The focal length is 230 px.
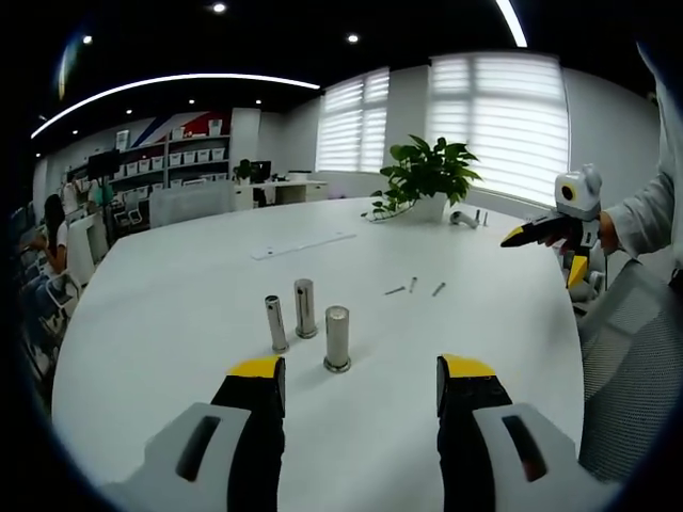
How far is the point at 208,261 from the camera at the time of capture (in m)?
0.391

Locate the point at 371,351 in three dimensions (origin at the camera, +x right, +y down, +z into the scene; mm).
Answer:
(16, 95, 221)

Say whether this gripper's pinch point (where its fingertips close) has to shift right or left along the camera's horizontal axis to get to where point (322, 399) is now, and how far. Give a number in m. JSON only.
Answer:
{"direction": "left", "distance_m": 0.032}

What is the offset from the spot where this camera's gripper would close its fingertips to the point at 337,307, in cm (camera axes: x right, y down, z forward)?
(-1.9, -1.9, 6.8)

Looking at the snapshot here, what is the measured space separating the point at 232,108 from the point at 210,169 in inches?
59.74

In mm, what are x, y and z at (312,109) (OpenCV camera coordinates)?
(-899, -3054, 3756)

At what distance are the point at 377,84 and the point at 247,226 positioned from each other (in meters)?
3.339

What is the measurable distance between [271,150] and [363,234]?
5138 millimetres

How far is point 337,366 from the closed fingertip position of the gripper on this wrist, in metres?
0.089

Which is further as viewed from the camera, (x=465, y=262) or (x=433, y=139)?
(x=433, y=139)

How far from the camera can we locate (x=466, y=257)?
51.4cm

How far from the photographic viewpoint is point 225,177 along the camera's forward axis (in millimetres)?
3995

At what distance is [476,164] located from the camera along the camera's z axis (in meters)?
2.022

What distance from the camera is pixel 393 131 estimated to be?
2.664m

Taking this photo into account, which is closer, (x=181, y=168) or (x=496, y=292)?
(x=496, y=292)

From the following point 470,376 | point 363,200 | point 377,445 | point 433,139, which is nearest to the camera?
point 470,376

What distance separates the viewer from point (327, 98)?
3.475 meters

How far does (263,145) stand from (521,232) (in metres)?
5.494

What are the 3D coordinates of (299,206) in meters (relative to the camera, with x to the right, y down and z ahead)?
(-0.274, -0.258, 1.035)

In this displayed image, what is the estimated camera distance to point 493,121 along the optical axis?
171.8cm

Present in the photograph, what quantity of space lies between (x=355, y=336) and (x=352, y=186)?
346.0 cm

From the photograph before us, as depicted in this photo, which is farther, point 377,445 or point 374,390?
point 374,390

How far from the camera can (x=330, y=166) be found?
3.778 metres

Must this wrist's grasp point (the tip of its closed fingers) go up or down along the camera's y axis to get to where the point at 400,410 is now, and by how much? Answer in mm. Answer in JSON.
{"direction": "down", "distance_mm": 64}

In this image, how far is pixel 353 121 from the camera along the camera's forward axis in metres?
3.174

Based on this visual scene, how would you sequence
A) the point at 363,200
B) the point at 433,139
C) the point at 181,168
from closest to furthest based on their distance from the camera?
1. the point at 363,200
2. the point at 433,139
3. the point at 181,168

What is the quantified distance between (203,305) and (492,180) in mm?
2507
